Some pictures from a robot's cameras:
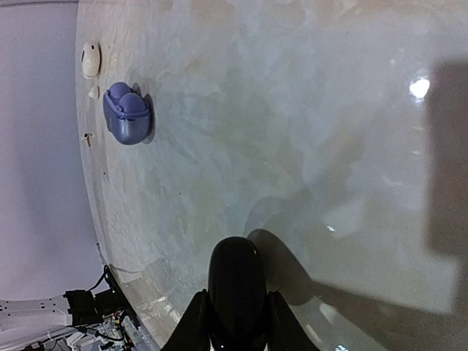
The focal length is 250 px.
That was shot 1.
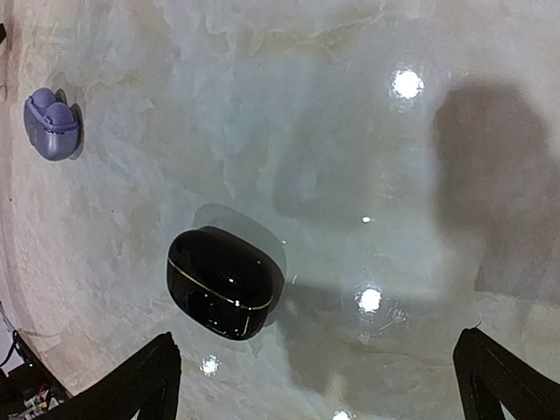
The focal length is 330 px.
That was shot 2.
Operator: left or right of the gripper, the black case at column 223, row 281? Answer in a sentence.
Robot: Relative to the end effector, the black case at column 223, row 281 falls on the left.
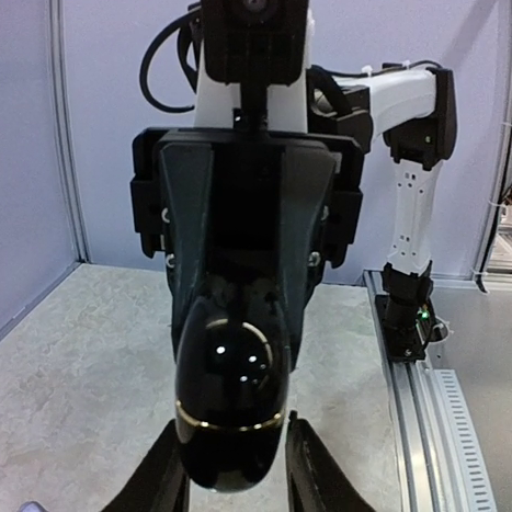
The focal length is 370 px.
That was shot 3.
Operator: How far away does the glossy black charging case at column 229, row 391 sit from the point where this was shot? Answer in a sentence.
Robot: In this image, the depth of the glossy black charging case at column 229, row 391 is roughly 73 mm.
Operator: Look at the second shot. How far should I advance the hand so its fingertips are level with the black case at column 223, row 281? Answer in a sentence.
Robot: Moving straight along its axis, the tool tip reaches the level of the black case at column 223, row 281 after 37 mm.
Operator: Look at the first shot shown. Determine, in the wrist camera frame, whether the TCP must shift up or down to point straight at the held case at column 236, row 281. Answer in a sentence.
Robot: In image space, the end effector points at the held case at column 236, row 281 after moving up.
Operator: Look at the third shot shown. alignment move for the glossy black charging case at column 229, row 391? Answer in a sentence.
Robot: Before approaching the glossy black charging case at column 229, row 391, the arm must first move 2 mm to the left and 28 mm up.
